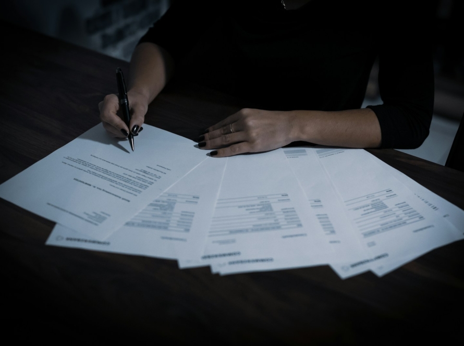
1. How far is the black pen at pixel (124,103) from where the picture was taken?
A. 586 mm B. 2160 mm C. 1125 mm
A.
